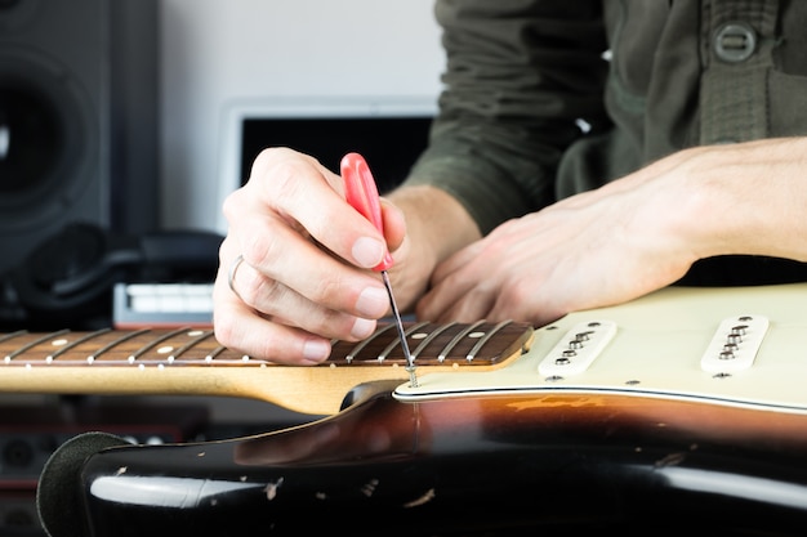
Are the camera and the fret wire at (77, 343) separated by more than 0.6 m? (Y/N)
Y.
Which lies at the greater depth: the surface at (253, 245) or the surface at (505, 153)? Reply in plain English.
Comparing how far the surface at (253, 245) and the surface at (505, 153) are from the camera, the farther is the surface at (505, 153).
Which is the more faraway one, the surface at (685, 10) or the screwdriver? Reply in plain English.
Of the surface at (685, 10) and the screwdriver, the one farther from the camera is the surface at (685, 10).
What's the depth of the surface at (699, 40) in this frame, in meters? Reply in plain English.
The camera is separated from the surface at (699, 40) by 0.82 m.
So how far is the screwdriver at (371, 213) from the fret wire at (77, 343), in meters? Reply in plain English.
The 3D distance between the screwdriver at (371, 213) and the fret wire at (77, 343) comes to 0.15 m.
